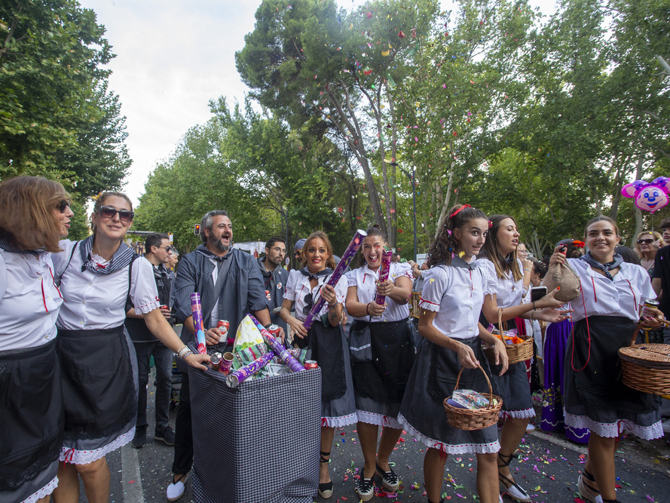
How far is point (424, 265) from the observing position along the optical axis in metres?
3.16

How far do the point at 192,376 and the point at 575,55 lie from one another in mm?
19858

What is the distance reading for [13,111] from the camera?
8641 mm

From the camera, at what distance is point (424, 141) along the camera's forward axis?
17.4 metres

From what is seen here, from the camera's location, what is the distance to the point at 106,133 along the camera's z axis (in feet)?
68.5

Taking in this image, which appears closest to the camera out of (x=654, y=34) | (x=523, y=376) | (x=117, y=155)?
(x=523, y=376)

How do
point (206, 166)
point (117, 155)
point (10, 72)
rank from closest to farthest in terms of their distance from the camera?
point (10, 72) < point (117, 155) < point (206, 166)

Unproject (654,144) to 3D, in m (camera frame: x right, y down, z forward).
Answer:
(12.44, -4.17, 14.81)

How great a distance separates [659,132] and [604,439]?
16.9 metres

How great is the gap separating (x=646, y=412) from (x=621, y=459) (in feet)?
4.53

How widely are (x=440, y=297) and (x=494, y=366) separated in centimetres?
79

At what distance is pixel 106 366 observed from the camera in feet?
7.52

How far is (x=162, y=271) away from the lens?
4.88 metres

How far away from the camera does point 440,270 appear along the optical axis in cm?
252

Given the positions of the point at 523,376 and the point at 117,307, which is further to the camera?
the point at 523,376

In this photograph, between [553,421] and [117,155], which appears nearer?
[553,421]

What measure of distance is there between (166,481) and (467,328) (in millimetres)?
2897

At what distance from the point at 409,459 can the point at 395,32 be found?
55.8 feet

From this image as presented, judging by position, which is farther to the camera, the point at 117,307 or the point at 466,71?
the point at 466,71

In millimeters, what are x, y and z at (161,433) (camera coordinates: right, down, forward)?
(-1847, 1944, 4115)

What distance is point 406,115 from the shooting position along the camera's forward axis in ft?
57.5

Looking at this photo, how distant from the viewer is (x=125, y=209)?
2.49 meters

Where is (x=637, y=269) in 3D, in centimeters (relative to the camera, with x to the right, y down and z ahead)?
(225, 13, 283)
